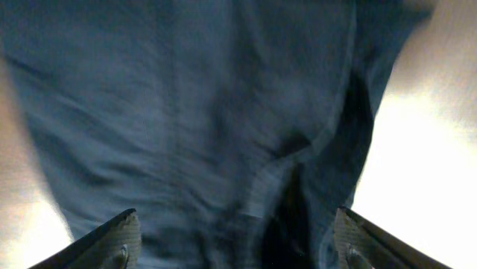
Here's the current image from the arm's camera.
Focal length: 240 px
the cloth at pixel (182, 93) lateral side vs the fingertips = left
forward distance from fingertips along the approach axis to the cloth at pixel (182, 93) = 12.2 cm
